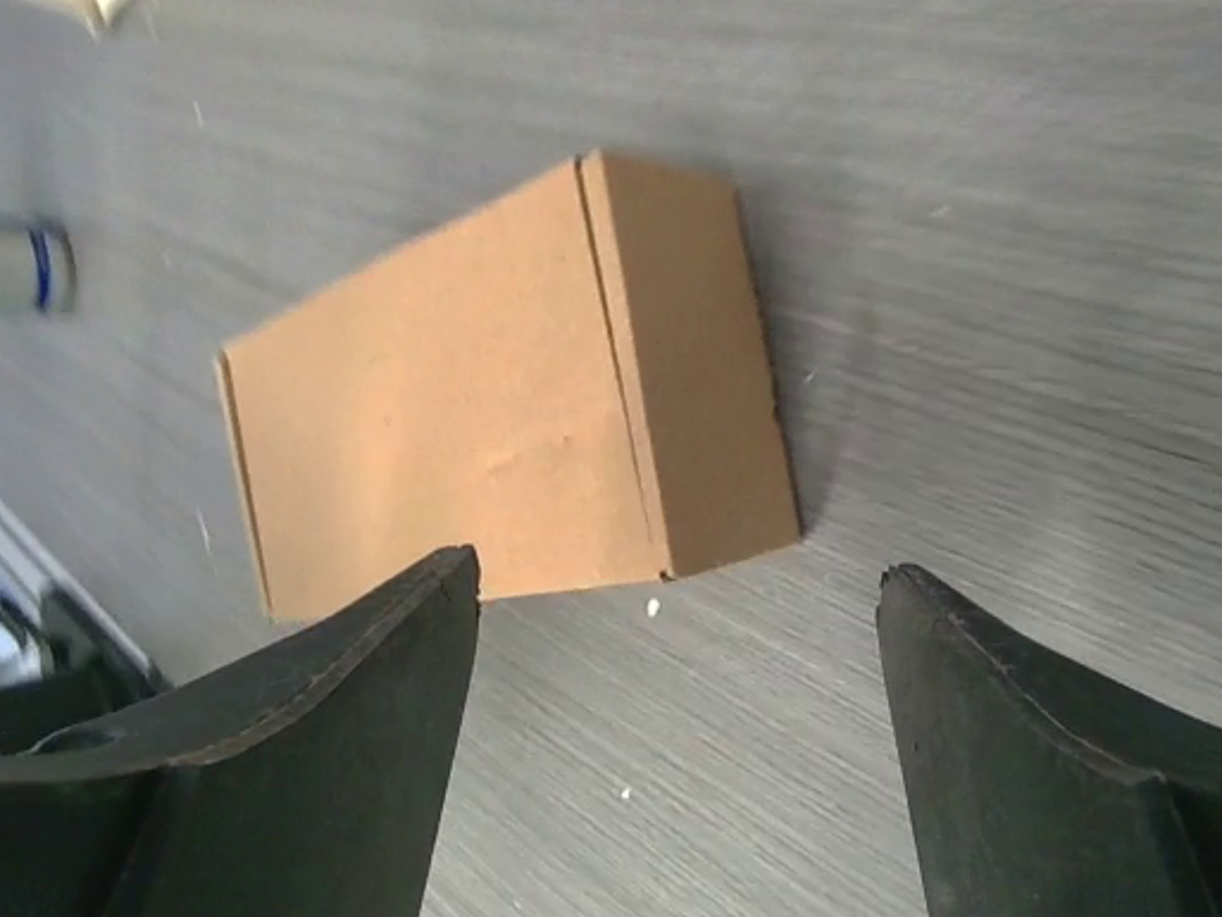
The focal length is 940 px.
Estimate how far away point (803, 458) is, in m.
0.230
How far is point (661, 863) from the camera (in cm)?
27.7
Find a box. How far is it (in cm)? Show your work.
Position in the image: (537, 387)
Endpoints: (463, 220), (536, 592)
Apparent size = √((536 - 463)² + (592 - 220)²) = 379 px
Real size ≈ 8.9 cm
Depth = focal length · real size / apparent size = 940 · 8.9 / 379 = 22.1 cm
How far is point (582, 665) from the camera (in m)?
0.288
